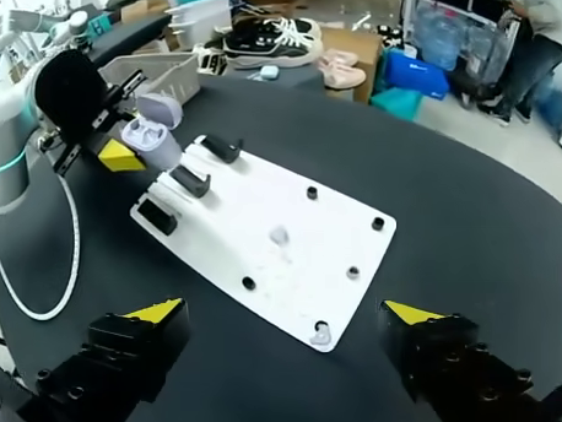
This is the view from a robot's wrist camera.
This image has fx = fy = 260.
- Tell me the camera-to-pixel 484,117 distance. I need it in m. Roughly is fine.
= 1.44
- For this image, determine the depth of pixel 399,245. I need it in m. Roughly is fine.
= 0.26
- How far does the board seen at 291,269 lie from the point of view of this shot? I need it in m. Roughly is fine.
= 0.25
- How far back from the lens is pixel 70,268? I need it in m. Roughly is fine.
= 0.28
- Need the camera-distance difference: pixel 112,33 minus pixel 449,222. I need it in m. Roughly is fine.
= 0.86
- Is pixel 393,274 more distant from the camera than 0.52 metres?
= No.
